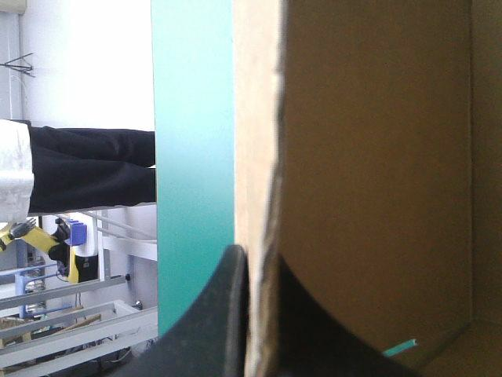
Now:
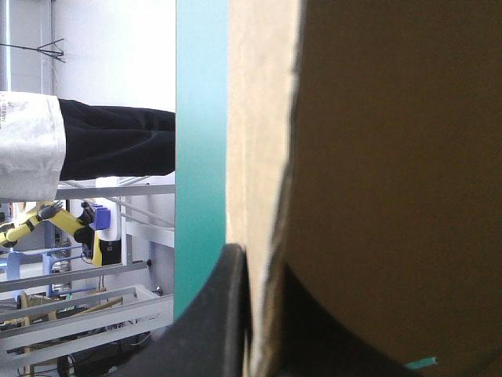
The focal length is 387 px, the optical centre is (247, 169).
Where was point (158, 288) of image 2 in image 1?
[137, 303]
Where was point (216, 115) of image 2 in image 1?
[195, 126]
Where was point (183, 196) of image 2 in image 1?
[165, 206]
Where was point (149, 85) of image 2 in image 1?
[123, 97]
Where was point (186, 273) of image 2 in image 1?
[170, 282]
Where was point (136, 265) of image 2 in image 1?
[115, 280]
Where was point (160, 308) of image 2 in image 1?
[141, 322]
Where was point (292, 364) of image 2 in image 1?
on the gripper
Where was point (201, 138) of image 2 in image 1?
[181, 149]
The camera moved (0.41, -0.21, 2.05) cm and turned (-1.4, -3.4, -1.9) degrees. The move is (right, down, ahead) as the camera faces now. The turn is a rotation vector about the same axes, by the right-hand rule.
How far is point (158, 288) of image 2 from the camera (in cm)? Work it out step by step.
Match in image 1: (137, 303)
Lens distortion: small
Corrected for the turn = (137, 303) rotated by (1.4, 3.4, 1.9) degrees = (158, 287)
Disparity in y = 287 - 288 = -1 px, too small to triangulate
Estimated depth ~ 265.9 cm
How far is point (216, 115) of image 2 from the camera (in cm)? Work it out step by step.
Match in image 1: (195, 126)
Lens distortion: small
Corrected for the turn = (195, 126) rotated by (1.4, 3.4, 1.9) degrees = (220, 115)
Disparity in x = 220 - 216 = 4 px, too small to triangulate
Estimated depth ~ 46.6 cm
